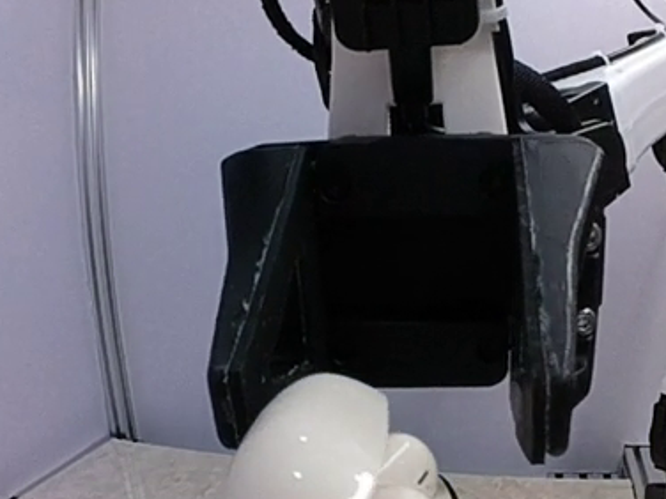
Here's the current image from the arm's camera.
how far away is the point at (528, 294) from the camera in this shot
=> Approx. 0.100 m.
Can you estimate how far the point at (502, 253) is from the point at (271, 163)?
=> Approx. 0.061 m.
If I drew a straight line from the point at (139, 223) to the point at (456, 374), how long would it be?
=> Approx. 0.794 m.
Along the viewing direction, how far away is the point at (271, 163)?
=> Approx. 0.145 m.
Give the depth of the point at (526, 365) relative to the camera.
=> Approx. 0.093 m.
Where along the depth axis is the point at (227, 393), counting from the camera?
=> Approx. 0.096 m.
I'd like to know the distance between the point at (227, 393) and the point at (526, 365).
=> Approx. 0.047 m.
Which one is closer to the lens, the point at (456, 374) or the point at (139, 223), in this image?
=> The point at (456, 374).
